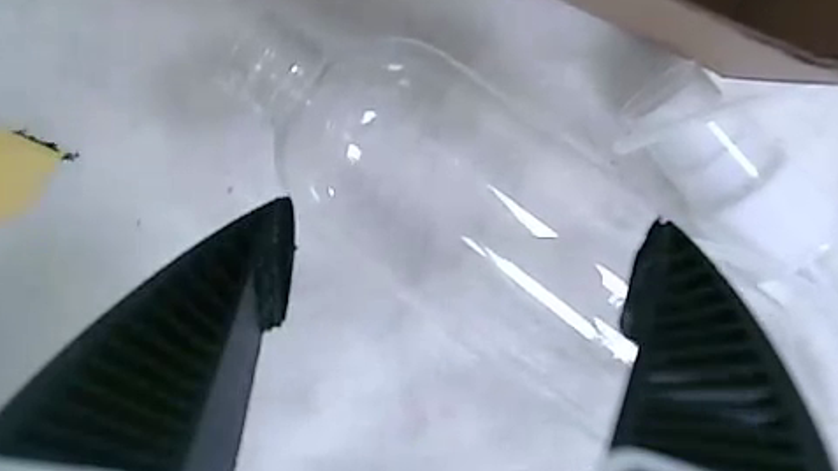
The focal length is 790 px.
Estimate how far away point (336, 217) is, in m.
0.190
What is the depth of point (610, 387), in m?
0.188
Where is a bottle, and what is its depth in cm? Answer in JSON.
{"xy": [501, 227], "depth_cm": 18.8}
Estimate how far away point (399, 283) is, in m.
0.190
